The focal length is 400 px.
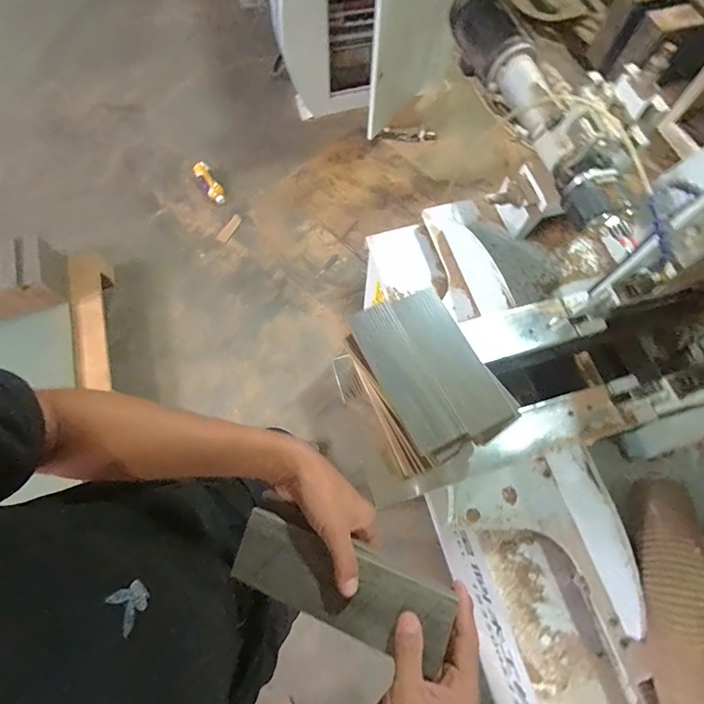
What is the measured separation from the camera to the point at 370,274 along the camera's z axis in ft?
3.651

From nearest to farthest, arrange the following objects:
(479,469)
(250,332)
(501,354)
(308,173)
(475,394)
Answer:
(475,394)
(479,469)
(501,354)
(250,332)
(308,173)

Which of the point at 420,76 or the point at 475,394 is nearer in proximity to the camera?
the point at 475,394

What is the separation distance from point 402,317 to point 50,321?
5.067ft

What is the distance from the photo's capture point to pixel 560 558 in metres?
0.801

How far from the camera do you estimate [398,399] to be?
54.3 centimetres

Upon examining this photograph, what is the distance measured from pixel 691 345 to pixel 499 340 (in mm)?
562

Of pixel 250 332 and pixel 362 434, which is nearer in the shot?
pixel 362 434

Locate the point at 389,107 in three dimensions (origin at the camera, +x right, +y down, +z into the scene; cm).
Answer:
(17.5, -114.5, 188.9)

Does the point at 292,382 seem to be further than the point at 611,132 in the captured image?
Yes

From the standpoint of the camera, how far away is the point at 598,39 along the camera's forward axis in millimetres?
1623

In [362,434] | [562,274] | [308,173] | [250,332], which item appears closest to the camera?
[562,274]

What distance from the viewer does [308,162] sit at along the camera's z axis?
1.850m

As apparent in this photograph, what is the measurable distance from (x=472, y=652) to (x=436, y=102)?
2176 mm

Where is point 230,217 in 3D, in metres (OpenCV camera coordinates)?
(-0.537, -0.593, 1.777)

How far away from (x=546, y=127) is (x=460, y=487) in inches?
28.79

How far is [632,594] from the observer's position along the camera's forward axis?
0.681m

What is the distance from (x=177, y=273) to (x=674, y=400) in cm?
173.9

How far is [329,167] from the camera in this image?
1.830 m

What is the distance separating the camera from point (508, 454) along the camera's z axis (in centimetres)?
64.9

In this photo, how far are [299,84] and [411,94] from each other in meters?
0.518

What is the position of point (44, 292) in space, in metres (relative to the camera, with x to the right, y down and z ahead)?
(-1.142, -0.222, 1.498)

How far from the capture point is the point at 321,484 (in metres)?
0.373
